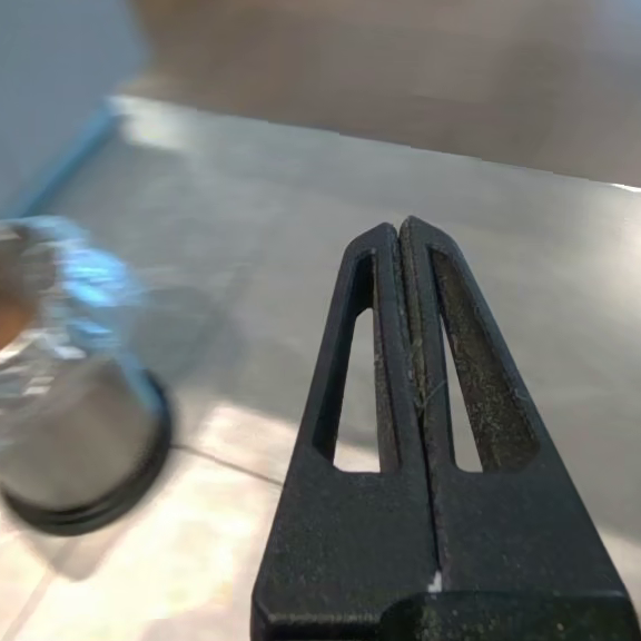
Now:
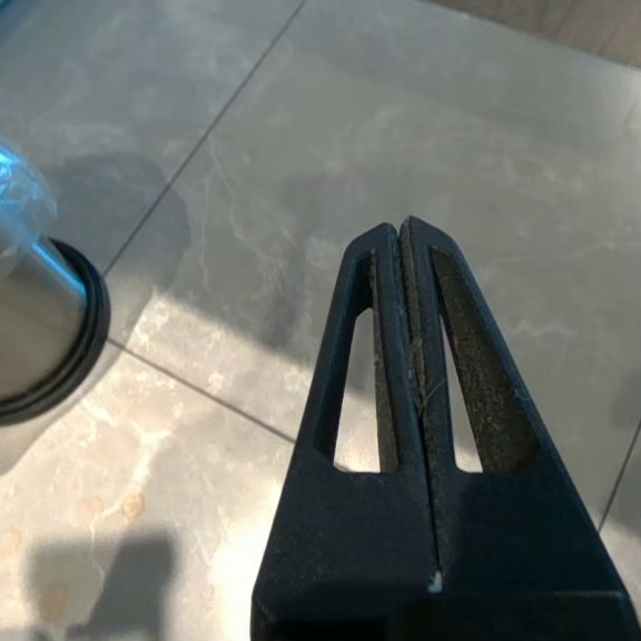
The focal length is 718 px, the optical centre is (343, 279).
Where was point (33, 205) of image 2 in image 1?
[133, 304]
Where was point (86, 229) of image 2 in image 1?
[149, 355]
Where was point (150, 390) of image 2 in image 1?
[226, 485]
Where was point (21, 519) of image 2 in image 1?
[110, 618]
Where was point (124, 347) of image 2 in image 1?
[194, 451]
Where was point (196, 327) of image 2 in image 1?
[260, 426]
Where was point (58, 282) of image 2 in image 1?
[137, 391]
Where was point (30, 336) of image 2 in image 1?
[117, 433]
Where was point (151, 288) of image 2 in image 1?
[213, 397]
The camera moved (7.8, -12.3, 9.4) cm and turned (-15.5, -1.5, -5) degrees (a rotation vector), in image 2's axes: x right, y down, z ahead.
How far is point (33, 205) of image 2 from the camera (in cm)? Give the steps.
Same point in image 1: (133, 304)
Lens distortion: small
With the camera's turn undone = (133, 304) rotated by (15.5, 1.5, 5) degrees = (154, 89)
Disparity in x = 154 - 33 = 121 px
Pixels from centre = 154 - 343 = -189 px
Depth = (focal length · move right - pixels from centre · move ahead) / disparity = (718 · 7.8 - (-189) · 9.4) / 121 = (5600.4 - (-1776.6)) / 121 = 7377 / 121 = 61.0 cm
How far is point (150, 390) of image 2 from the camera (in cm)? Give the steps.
Same point in image 1: (226, 485)
Lens distortion: small
With the camera's turn undone = (226, 485) rotated by (15.5, 1.5, 5) degrees = (241, 276)
Disparity in y = 276 - 390 = -114 px
Pixels from centre = 276 - 279 = -3 px
Depth = (focal length · move down - pixels from centre · move ahead) / disparity = (718 · (-12.3) - (-3) · 9.4) / (-114) = (-8831.4 - (-28.2)) / (-114) = -8803.2 / (-114) = 77.2 cm
